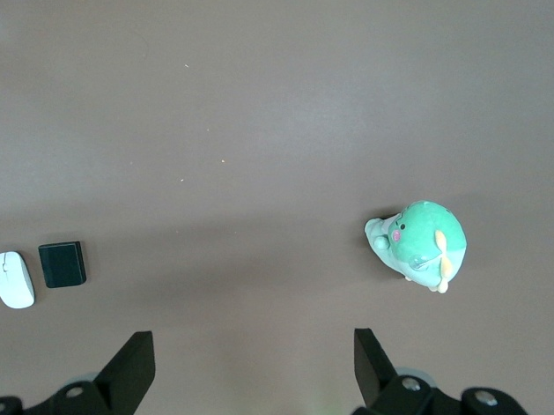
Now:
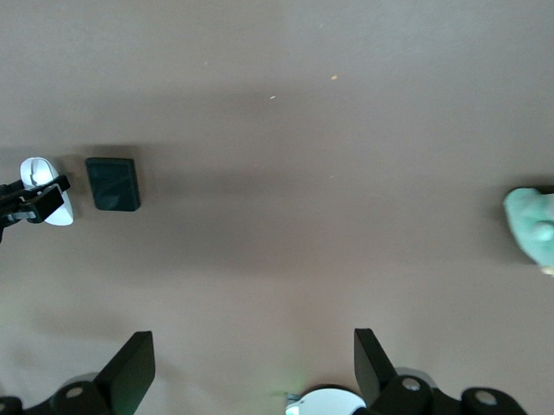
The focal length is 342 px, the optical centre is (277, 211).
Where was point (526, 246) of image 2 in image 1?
[382, 259]
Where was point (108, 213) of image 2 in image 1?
[60, 292]
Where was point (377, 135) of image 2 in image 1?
[261, 196]
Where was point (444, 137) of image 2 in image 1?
[308, 191]
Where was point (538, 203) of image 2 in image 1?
[378, 226]
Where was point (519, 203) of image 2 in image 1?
[369, 229]
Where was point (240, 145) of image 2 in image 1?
[162, 218]
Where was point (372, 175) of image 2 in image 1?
[264, 227]
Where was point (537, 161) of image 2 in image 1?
[376, 198]
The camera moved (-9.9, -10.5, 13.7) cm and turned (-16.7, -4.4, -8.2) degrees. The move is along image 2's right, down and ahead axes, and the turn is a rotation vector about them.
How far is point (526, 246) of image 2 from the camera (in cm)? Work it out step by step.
In image 1: (382, 259)
Lens distortion: small
Corrected for the turn = (382, 259) rotated by (16.7, 4.4, 8.2) degrees = (410, 176)
Shift in x = 410 − 526 = -116 px
Pixels from centre = 410 − 277 = 133 px
Depth = (focal length × move right − pixels from centre × move ahead) ÷ shift = (342 × (-9.9) − 133 × 13.7) ÷ (-116) = (-3385.8 − 1822.1) ÷ (-116) = -5207.9 ÷ (-116) = 44.9 cm
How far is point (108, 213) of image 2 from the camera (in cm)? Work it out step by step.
In image 1: (60, 292)
Lens distortion: small
Corrected for the turn = (60, 292) rotated by (16.7, 4.4, 8.2) degrees = (96, 162)
Shift in y = 162 − 213 = -51 px
Pixels from centre = 162 − 211 = -49 px
Depth = (focal length × move down − pixels from centre × move ahead) ÷ shift = (342 × (-10.5) − (-49) × 13.7) ÷ (-51) = (-3591 − (-671.3)) ÷ (-51) = -2919.7 ÷ (-51) = 57.2 cm
